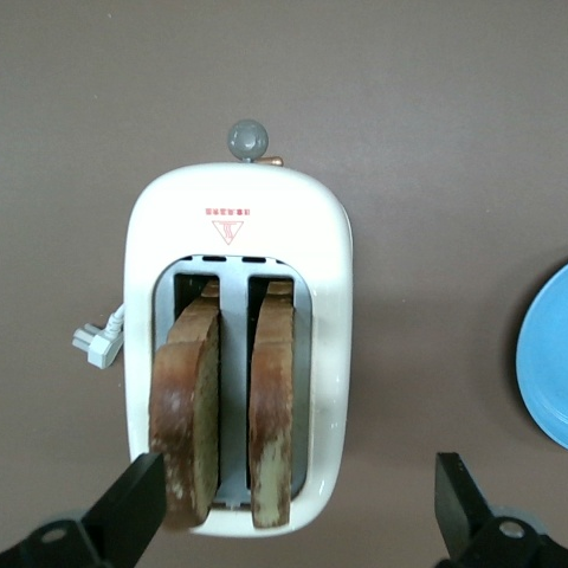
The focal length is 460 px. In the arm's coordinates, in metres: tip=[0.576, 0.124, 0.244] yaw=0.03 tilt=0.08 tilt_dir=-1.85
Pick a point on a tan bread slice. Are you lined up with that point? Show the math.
Tan bread slice: pixel (270, 407)
Spot straight below the gripper: (316, 372)
Gap right in the picture ≈ -0.016 m
Gap up in the picture ≈ 0.006 m (measured parallel to the ground, though from here the point appears below the landing spot)
Picture right, in the arm's axes = (cos(yaw), sin(yaw)) = (cos(0.03), sin(0.03)) = (1.000, 0.030)
Picture up, in the arm's axes = (-sin(yaw), cos(yaw)) = (-0.030, 1.000)
Move = gap right * picture right + gap up * picture up = -0.016 * (1.000, 0.030) + 0.006 * (-0.030, 1.000) = (-0.016, 0.006) m
Goal = tip + move = (0.576, 0.124) + (-0.016, 0.006) = (0.560, 0.130) m
Distance to move = sqrt((-0.016)^2 + 0.006^2) = 0.017 m
Lined up (within 0.02 m)? 0.017 < 0.02, so yes
